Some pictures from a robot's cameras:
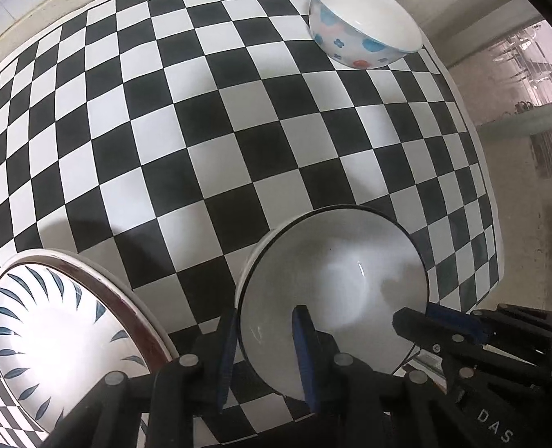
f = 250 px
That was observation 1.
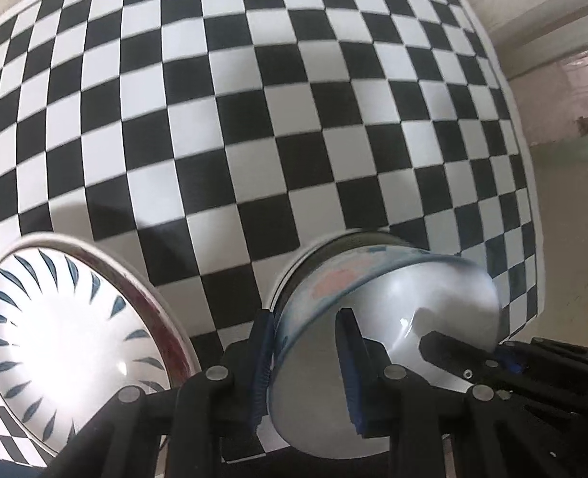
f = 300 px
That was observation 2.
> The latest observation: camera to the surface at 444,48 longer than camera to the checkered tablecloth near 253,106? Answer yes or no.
Yes.
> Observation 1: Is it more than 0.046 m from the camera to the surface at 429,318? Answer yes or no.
Yes.
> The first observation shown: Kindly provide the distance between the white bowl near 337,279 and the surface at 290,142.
0.115 m.
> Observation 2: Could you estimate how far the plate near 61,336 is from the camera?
0.172 m.
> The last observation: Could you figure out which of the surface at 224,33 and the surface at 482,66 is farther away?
The surface at 482,66.
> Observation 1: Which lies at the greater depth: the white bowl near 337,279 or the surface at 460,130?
The surface at 460,130.
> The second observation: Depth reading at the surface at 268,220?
0.217 m.
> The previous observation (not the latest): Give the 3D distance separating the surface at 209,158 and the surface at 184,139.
0.027 m.
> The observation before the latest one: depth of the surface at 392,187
0.221 m.
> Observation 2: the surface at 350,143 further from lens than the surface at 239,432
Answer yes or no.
Yes.
